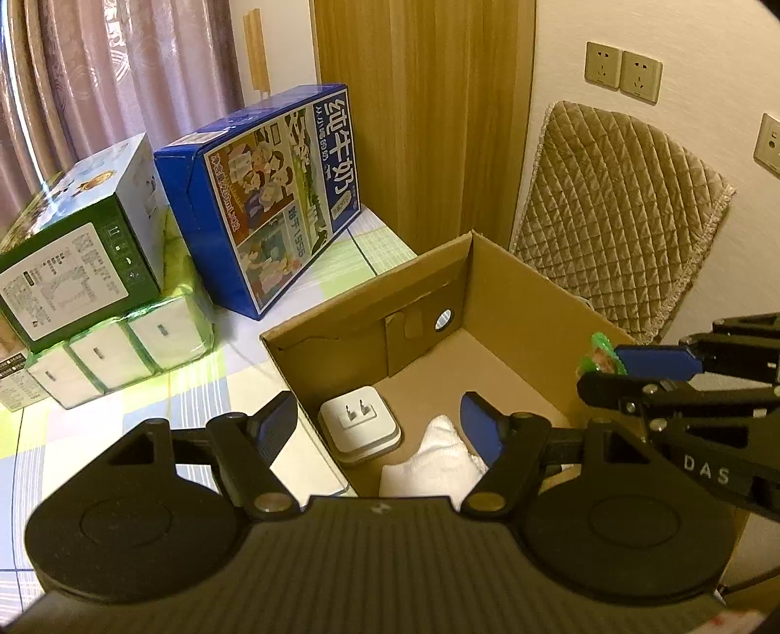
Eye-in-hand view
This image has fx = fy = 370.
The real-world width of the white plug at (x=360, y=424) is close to 6 centimeters.
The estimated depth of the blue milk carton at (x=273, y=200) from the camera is 40 centimeters.
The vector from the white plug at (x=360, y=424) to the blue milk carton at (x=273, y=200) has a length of 27 centimeters.
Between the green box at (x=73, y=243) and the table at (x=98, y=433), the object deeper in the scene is the table.
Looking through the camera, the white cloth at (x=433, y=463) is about 26 centimeters away.
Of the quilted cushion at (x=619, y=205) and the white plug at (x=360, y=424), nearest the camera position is the white plug.
